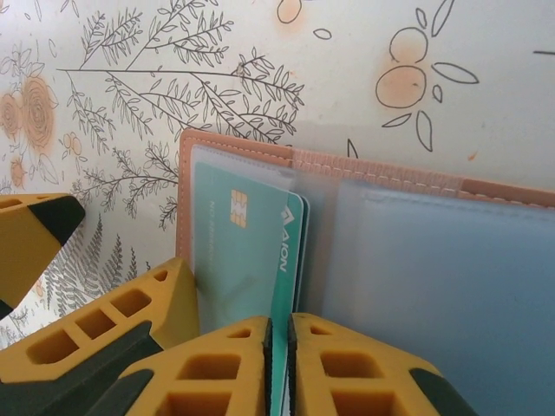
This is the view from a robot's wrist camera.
> How far off is the card holder at pixel <416, 260> from whoever took this picture?
The depth is 8.7 cm.
> How far does the camera sit from the teal credit card at pixel <238, 234>?
The camera is 11.8 cm from the teal credit card at pixel <238, 234>.
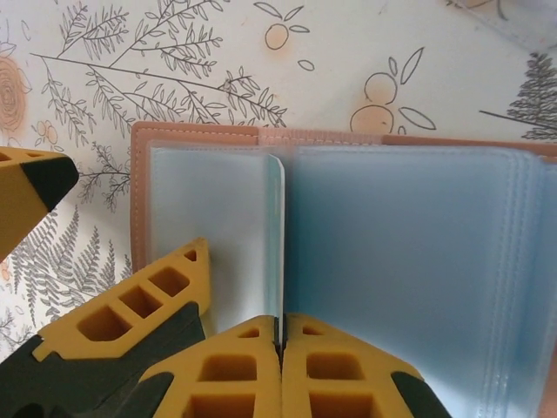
> How far off is the spot at pixel <149, 353> from whoever took this picture?
The depth is 8.5 cm.
> How far does the camera sit from the spot at pixel <433, 197>?
The camera is 9.6 cm from the spot at pixel <433, 197>.
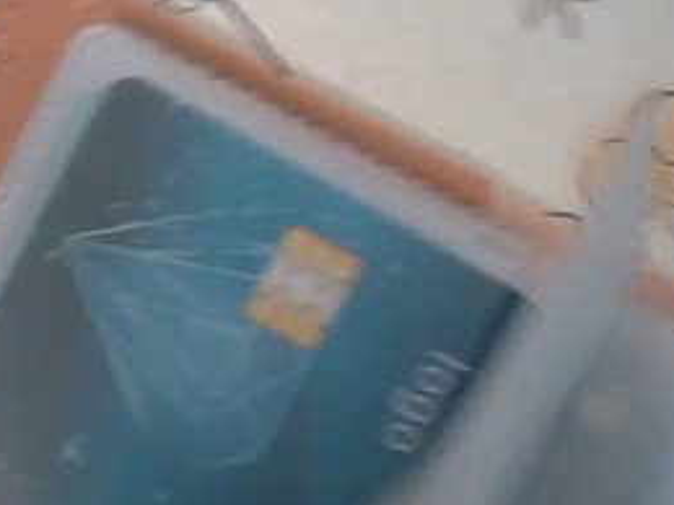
> How far off is the blue credit card at pixel <182, 394> from whoever took this picture?
The depth is 11.1 cm.
> How far does the camera sit from the spot at pixel <527, 332>?
The camera is 11.6 cm from the spot at pixel <527, 332>.
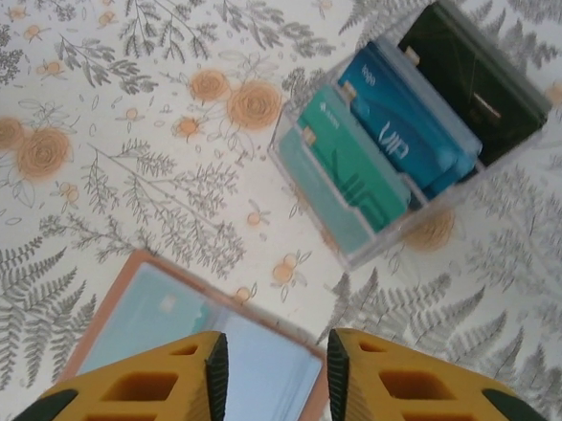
> How far off is the blue card at pixel <404, 126> from whoever took this picture?
The depth is 21.2 cm.
> How far does the camera sit from the card holder at pixel <359, 158>?
The camera is 21.9 cm from the card holder at pixel <359, 158>.
